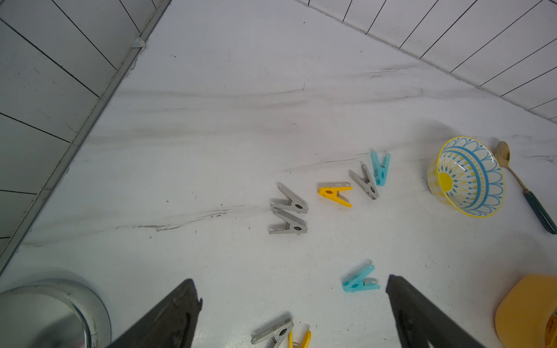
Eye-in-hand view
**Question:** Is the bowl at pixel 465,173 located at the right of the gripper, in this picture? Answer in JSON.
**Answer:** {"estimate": true}

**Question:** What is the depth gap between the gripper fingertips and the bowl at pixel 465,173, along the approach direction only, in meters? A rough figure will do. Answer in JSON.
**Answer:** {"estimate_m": 0.25}

